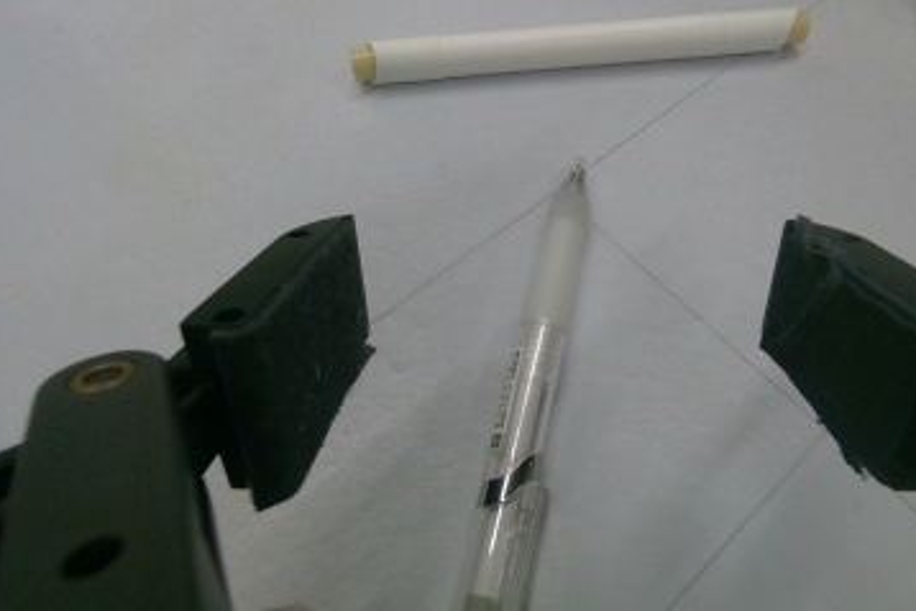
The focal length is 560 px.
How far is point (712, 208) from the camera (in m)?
0.156
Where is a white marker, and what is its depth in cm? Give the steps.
Pixel: (433, 57)
Edges: (354, 64), (806, 26)
Apparent size = sqrt((806 - 354)**2 + (64 - 26)**2) = 454 px
Physical size ~ 14.4 cm
Depth = focal length * physical size / apparent size = 560 * 14.4 / 454 = 17.8 cm
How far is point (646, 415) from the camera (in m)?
0.130
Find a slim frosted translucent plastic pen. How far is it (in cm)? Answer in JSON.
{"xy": [513, 489], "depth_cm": 12.0}
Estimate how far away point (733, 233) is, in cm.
15.2
